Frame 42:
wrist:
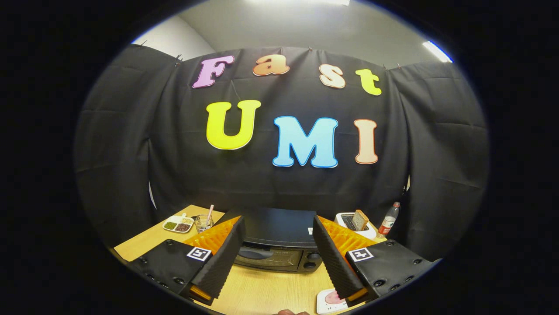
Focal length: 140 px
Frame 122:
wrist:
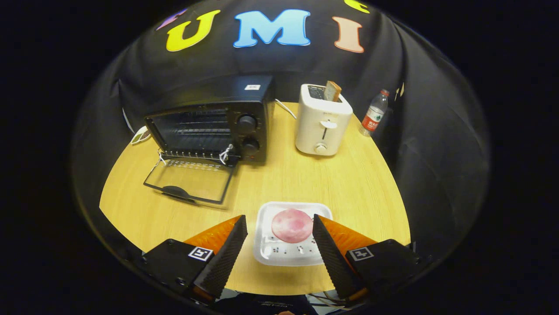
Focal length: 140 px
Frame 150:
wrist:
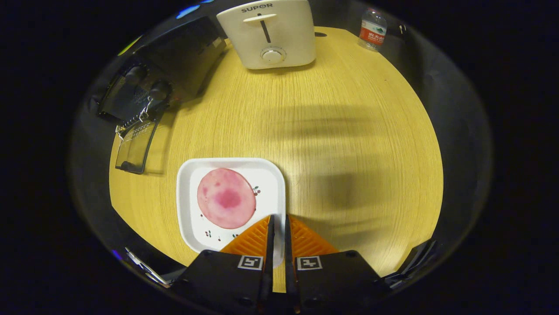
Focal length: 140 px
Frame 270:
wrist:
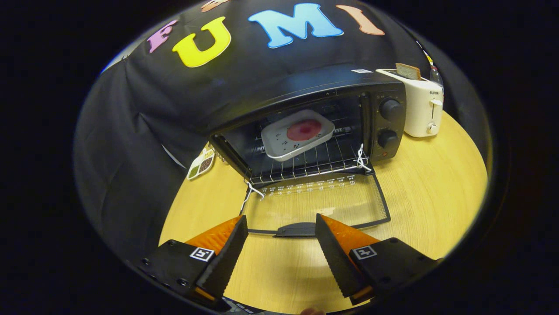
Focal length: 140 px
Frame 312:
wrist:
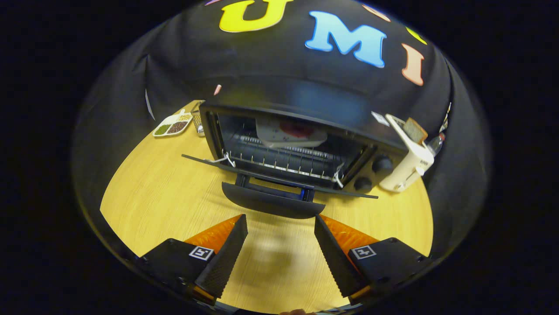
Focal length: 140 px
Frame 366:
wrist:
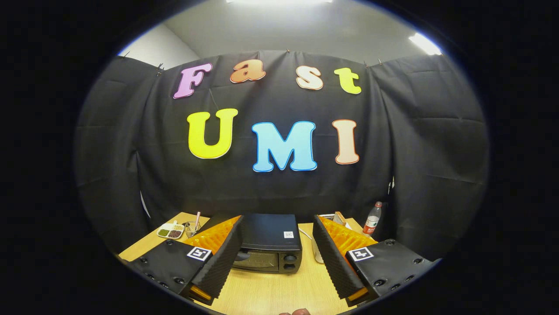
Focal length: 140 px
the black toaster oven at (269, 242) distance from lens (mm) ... 330
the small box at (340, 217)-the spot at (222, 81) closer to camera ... small box at (340, 217)
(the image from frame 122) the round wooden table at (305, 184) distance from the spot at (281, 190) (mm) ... 62
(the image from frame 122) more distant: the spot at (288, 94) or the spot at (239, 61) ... spot at (288, 94)
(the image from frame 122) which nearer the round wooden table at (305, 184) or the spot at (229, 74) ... round wooden table at (305, 184)
